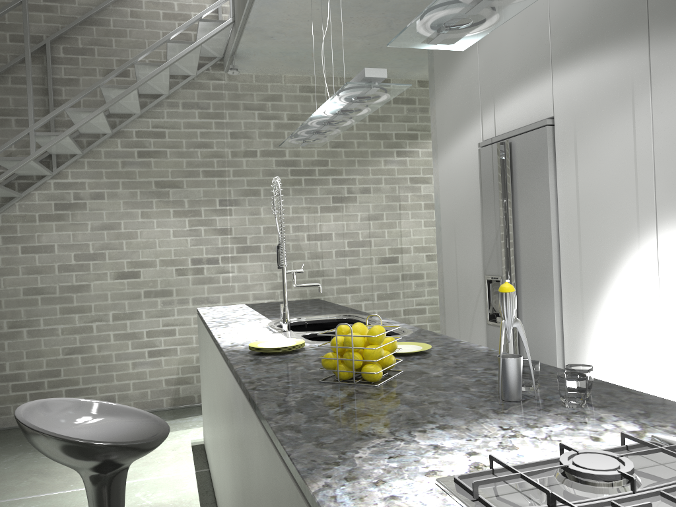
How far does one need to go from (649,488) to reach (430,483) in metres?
0.32

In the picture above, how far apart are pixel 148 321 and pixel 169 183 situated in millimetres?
1224

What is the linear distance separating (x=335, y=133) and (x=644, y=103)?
1.62m

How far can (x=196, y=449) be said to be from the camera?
4.10m

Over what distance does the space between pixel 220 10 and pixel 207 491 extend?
402 centimetres

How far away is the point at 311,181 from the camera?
5554 mm

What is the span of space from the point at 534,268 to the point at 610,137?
89cm

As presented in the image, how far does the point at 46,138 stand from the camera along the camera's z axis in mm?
4226

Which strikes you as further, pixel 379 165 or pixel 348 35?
pixel 379 165

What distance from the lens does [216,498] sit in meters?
3.14

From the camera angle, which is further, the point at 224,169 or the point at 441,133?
the point at 224,169

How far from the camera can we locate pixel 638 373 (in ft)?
9.03

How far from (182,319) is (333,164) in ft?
6.60

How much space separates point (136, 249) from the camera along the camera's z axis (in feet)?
16.7

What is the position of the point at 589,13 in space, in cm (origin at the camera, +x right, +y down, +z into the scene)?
(126, -120, 294)

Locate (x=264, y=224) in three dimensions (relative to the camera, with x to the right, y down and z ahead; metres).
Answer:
(-0.68, -0.27, 5.42)

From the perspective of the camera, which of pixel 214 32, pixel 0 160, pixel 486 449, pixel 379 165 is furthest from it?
pixel 379 165

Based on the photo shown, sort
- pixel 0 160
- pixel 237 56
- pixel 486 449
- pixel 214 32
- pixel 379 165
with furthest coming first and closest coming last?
pixel 379 165 > pixel 237 56 > pixel 214 32 > pixel 0 160 > pixel 486 449

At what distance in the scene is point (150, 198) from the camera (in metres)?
5.14

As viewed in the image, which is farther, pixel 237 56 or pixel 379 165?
pixel 379 165

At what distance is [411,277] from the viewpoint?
230 inches

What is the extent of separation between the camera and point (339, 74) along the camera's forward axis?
556 centimetres

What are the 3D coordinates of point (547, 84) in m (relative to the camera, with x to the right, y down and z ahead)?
(1.17, -0.95, 3.28)
